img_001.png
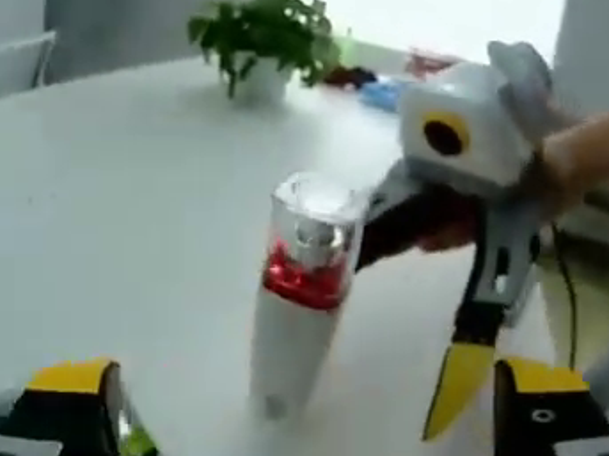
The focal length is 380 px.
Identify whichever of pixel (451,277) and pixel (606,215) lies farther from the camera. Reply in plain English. It's pixel (606,215).
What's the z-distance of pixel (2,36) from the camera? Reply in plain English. Looks like 1719 mm.
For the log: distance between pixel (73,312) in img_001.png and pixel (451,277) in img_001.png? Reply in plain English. It's about 385 mm.
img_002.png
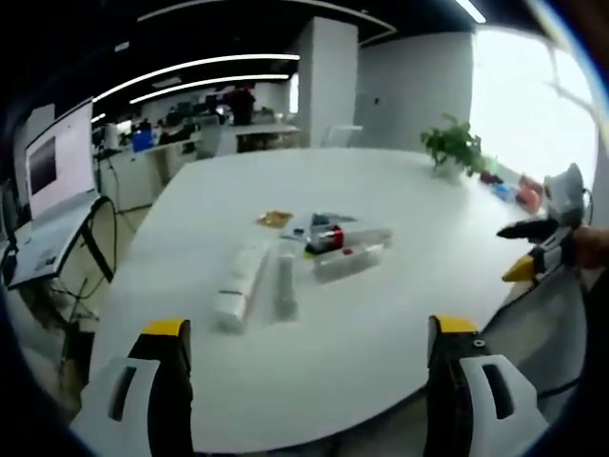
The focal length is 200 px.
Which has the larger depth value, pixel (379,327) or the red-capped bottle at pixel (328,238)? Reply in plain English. Looks like the red-capped bottle at pixel (328,238).
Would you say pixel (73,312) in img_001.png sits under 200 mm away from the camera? No
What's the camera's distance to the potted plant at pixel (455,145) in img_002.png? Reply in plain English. Depth: 745 mm.
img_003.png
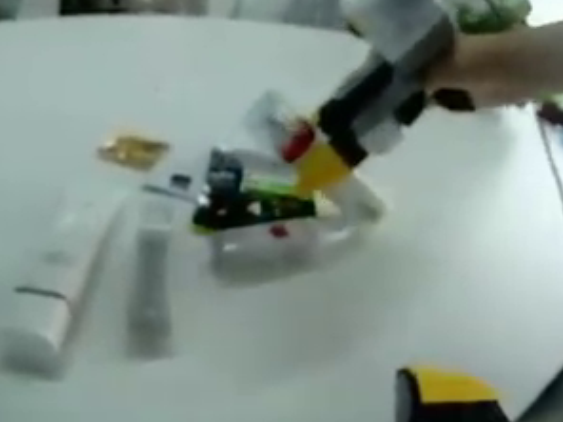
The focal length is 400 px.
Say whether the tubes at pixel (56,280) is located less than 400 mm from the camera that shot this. Yes
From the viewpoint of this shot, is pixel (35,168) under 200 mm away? No
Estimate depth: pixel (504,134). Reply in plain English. Estimated at 878 mm.
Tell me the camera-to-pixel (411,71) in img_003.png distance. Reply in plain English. Looks like 286 mm.
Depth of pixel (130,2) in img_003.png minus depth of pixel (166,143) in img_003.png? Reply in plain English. About 2531 mm further away.
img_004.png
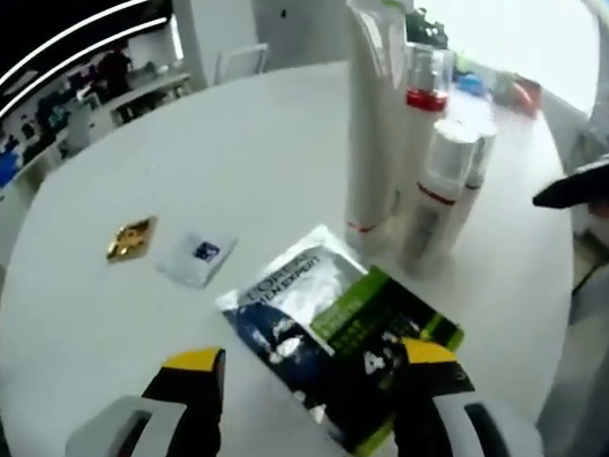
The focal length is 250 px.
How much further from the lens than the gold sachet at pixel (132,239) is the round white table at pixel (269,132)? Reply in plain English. 169 mm more distance.
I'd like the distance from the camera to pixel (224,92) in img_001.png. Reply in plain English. The depth is 944 mm.
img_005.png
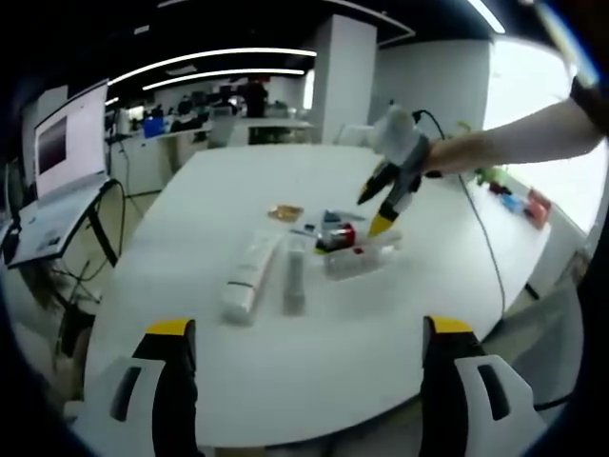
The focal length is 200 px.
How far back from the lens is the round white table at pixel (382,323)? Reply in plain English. The camera is 244 mm from the round white table at pixel (382,323).
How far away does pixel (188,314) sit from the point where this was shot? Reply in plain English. The camera is 225 mm from pixel (188,314).
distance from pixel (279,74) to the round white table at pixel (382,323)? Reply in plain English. Just about 5777 mm.
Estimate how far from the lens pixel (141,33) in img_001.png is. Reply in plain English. 2480 mm from the camera.
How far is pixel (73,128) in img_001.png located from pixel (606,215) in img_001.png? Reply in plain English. roughly 2752 mm
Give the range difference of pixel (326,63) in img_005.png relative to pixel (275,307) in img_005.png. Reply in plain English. Pixel (326,63) in img_005.png is 1914 mm farther back.
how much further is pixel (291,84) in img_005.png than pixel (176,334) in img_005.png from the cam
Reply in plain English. It's 4293 mm farther away.
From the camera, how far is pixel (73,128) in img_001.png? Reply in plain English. Approximately 597 mm.
